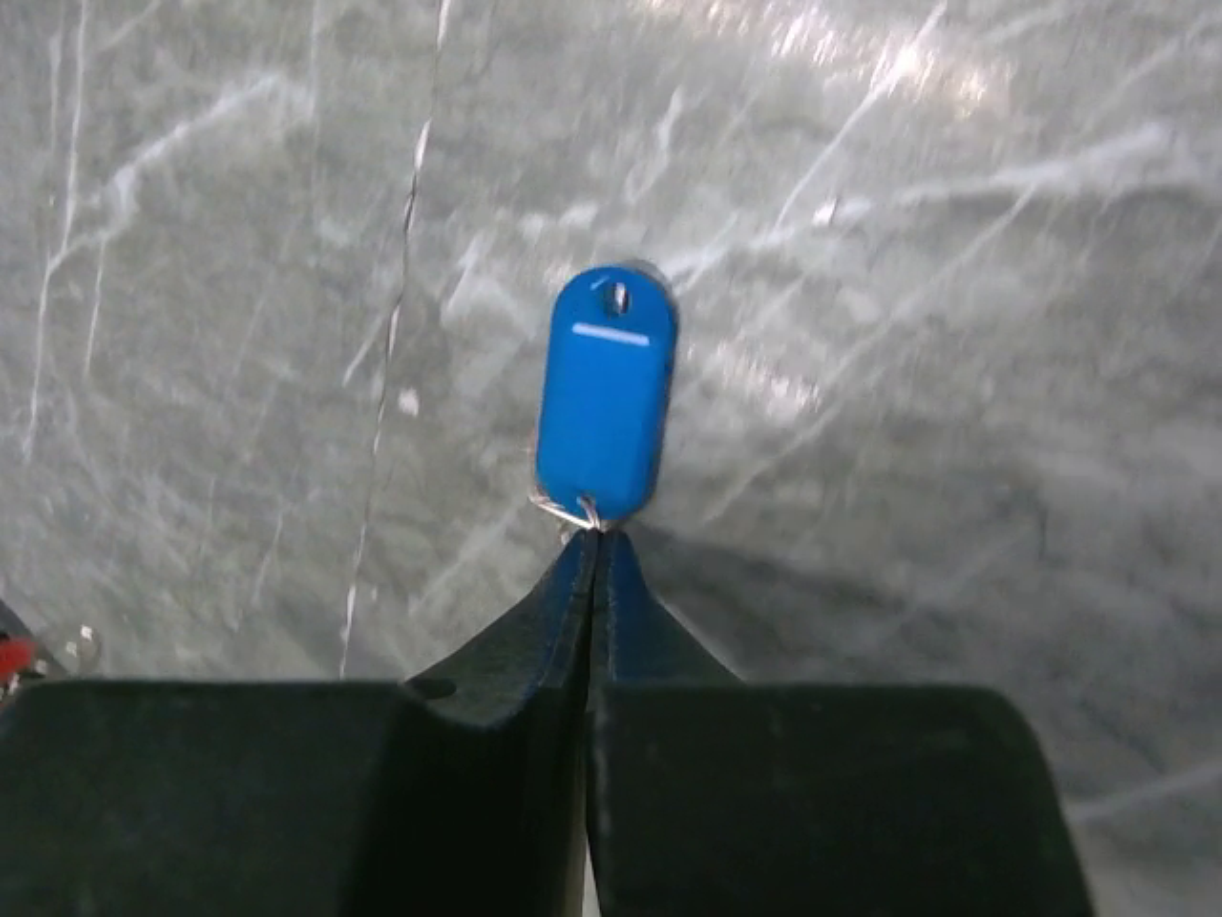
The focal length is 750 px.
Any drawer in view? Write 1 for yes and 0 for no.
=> 0
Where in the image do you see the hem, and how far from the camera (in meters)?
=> I can't spot any hem.
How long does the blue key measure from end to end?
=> 0.045 m.
